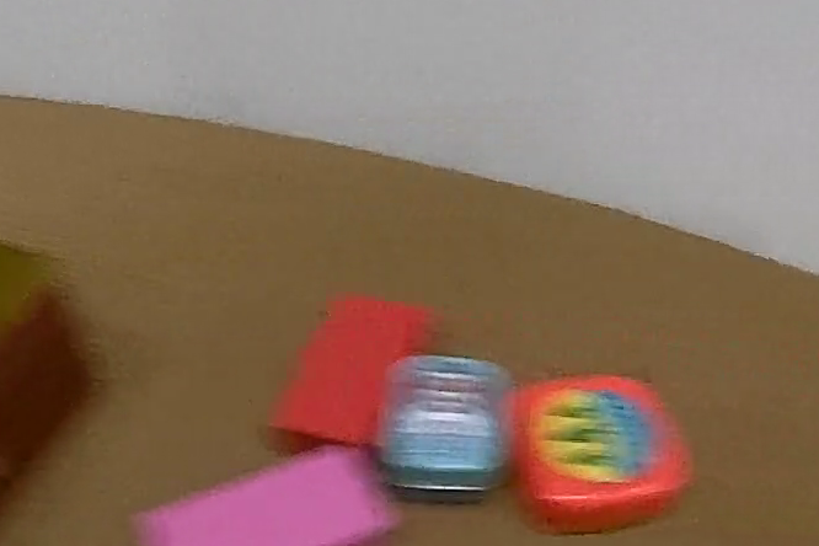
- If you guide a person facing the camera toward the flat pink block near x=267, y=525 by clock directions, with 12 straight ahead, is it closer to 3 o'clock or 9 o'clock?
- 3 o'clock
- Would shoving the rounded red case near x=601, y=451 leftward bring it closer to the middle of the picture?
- yes
